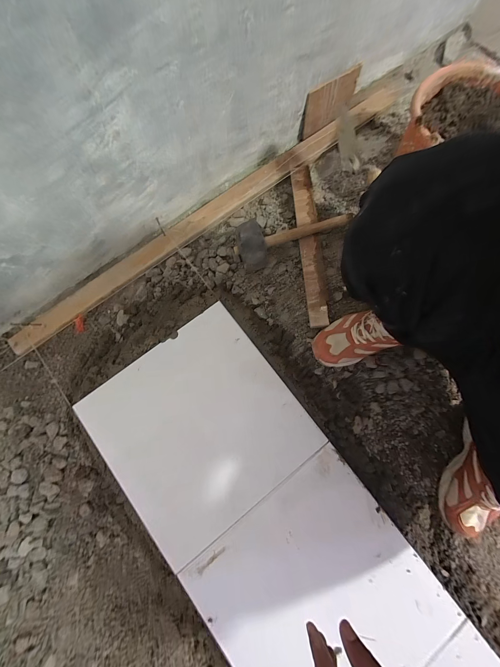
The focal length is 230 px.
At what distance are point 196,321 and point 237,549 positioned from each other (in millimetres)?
478

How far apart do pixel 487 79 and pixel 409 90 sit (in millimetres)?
299

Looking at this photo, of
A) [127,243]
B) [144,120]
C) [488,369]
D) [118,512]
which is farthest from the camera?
[127,243]

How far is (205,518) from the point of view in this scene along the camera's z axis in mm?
481

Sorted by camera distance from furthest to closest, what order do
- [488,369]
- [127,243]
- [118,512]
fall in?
[127,243] > [118,512] > [488,369]

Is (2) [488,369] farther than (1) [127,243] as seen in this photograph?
No

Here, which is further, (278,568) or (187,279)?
(187,279)

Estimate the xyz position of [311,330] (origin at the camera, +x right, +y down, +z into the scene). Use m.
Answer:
(0.162, -0.007, 0.613)

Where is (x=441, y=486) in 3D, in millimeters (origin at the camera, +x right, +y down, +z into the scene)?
(431, 345, 527)

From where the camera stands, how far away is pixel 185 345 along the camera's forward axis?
55.3cm

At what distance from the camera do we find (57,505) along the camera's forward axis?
535 mm

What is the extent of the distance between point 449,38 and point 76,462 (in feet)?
5.682

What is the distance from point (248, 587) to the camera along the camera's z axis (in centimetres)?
45.3

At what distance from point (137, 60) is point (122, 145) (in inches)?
4.90

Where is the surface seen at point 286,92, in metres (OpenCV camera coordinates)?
(0.091, -0.601, 0.583)

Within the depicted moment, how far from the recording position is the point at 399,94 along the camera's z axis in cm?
75.7

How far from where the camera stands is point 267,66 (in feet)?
1.642

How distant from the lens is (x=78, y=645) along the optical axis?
48.7cm

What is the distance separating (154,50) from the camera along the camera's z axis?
0.369 metres

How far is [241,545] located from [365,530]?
0.839 feet

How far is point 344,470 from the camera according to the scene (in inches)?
19.53

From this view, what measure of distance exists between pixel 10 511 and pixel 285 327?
2.539ft
